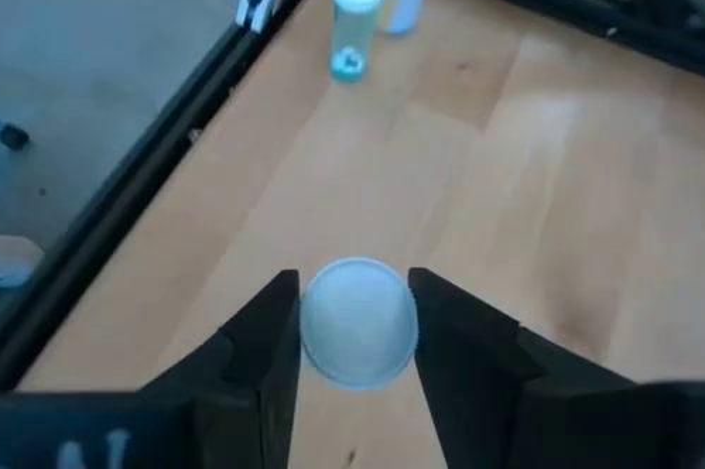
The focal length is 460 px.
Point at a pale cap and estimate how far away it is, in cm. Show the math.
Position in the image: (358, 322)
Opposite edges: (359, 257), (359, 389)
Size in the image = 389 - 257 = 132 px
Real size ≈ 2.7 cm
Depth = focal length · real size / size in the image = 460 · 2.7 / 132 = 9.4 cm
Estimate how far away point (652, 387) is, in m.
0.041
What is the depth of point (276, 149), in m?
0.261
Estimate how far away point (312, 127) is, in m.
0.268
